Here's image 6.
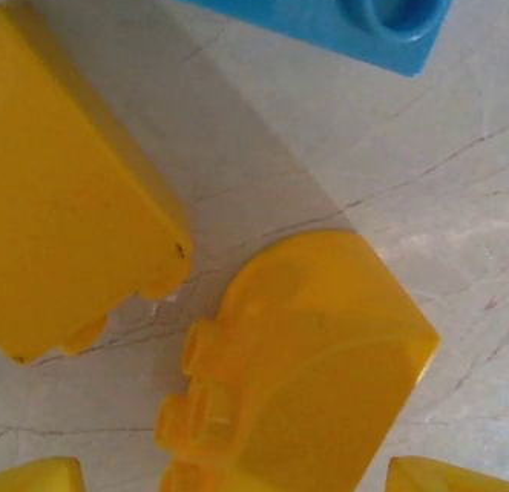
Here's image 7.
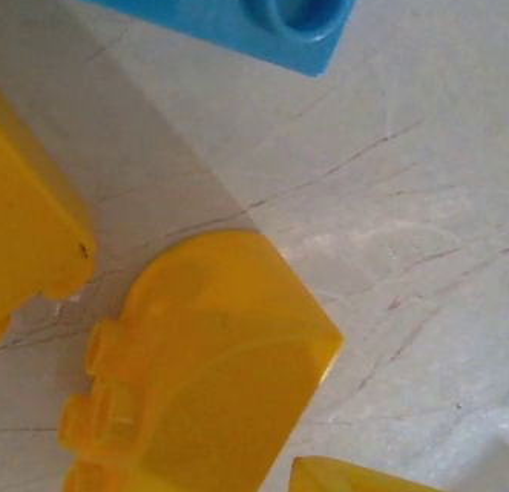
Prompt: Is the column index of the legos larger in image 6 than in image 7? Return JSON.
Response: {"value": "yes"}

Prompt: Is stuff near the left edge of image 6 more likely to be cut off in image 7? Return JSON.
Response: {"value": "yes"}

